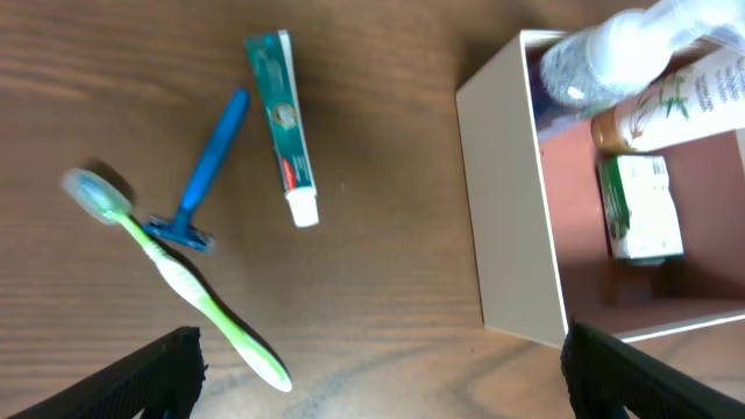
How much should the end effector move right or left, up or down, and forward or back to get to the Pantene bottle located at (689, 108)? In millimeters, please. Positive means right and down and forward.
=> 221, -20, 197
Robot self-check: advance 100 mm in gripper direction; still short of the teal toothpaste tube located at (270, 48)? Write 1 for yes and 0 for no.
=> 1
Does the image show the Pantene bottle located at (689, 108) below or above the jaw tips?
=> above
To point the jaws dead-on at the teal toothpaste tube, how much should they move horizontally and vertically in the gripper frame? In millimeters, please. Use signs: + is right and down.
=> -76, -57
